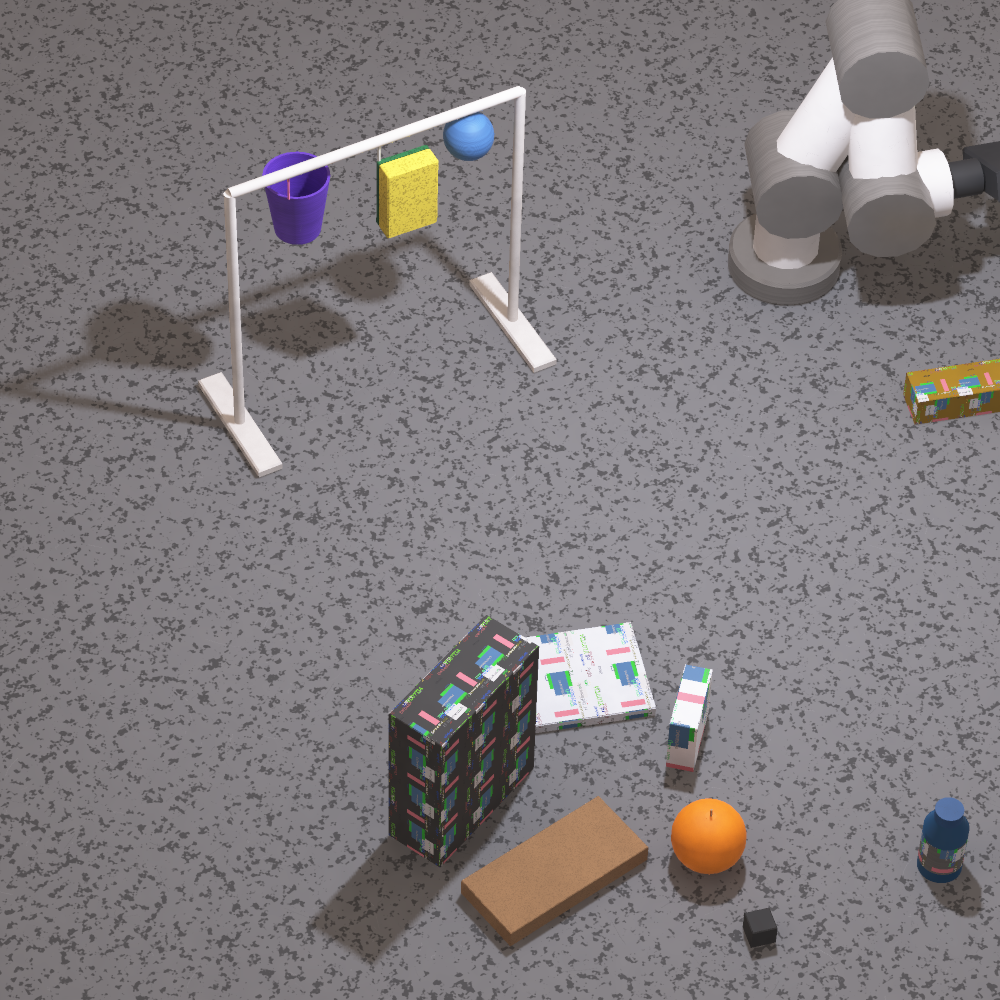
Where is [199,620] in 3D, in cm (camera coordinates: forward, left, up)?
(415.0, 33.0, -13.2)

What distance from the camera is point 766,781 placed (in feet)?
13.193

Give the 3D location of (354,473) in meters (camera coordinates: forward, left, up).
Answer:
(4.296, 0.165, 0.030)

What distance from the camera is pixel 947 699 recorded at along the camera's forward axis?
161.39 inches

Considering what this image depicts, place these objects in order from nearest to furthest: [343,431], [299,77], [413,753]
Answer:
1. [413,753]
2. [343,431]
3. [299,77]

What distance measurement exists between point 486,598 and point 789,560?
1.127 ft

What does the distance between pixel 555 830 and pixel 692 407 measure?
2.114ft

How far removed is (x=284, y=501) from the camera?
4.266 metres

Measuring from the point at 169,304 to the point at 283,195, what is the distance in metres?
0.399

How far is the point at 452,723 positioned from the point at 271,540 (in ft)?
1.665

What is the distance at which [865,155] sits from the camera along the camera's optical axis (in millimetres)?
4313

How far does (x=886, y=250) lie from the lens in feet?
14.337

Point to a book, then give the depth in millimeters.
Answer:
(590,678), 4091 millimeters

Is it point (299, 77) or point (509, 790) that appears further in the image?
point (299, 77)

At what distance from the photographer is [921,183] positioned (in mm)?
4335

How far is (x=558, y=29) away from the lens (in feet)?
15.733

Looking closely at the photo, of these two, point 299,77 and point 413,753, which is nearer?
point 413,753

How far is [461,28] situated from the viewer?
479.3cm

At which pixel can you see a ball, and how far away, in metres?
(469, 137), 4.150 metres
